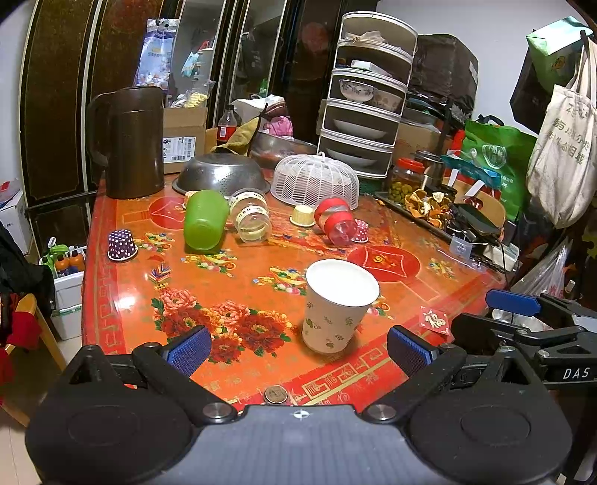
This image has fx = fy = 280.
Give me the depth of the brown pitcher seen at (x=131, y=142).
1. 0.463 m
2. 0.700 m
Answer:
1. 0.463 m
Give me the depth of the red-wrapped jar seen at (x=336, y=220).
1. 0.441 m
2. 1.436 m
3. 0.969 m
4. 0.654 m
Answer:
1. 0.441 m
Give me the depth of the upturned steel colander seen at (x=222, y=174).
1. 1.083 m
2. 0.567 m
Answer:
2. 0.567 m
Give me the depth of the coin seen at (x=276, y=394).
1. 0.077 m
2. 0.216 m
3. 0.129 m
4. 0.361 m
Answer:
2. 0.216 m
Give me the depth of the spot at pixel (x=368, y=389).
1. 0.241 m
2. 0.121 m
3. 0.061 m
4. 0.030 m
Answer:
1. 0.241 m
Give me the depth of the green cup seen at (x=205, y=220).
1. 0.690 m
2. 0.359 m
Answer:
2. 0.359 m
